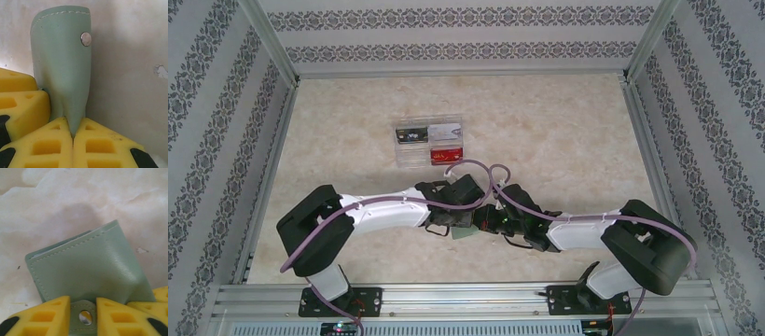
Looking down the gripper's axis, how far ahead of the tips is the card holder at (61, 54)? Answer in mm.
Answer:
5 millimeters ahead.
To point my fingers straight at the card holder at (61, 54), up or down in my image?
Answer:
It has to go up to point at the card holder at (61, 54).
